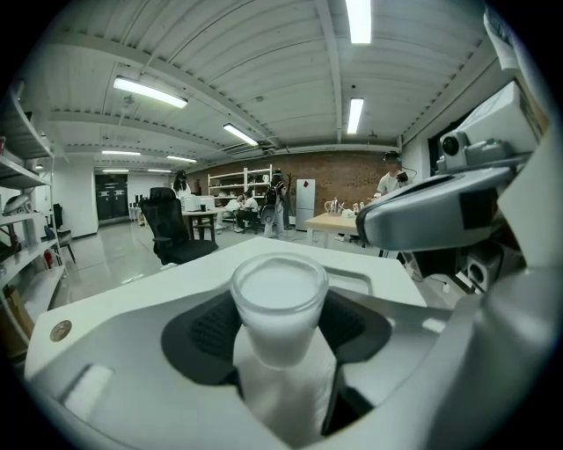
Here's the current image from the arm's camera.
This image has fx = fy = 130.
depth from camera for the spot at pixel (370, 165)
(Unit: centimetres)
309
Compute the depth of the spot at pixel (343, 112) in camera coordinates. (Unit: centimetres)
205
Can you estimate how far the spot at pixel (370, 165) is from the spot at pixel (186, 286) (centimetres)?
427
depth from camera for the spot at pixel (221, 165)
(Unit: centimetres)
481
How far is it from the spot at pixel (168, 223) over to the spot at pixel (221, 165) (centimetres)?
453
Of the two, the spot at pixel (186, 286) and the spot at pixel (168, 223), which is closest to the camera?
spot at pixel (186, 286)
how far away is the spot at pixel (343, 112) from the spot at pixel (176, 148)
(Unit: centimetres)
485
